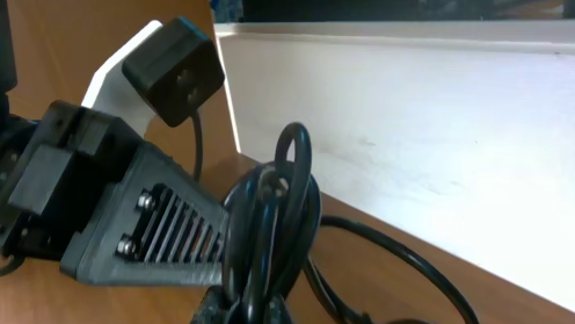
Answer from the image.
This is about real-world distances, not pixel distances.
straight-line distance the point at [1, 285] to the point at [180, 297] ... 428 millimetres
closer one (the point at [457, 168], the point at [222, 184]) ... the point at [457, 168]
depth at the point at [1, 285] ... 746 millimetres
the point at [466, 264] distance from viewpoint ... 683 millimetres
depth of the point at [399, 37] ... 631 millimetres
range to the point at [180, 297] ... 671 millimetres
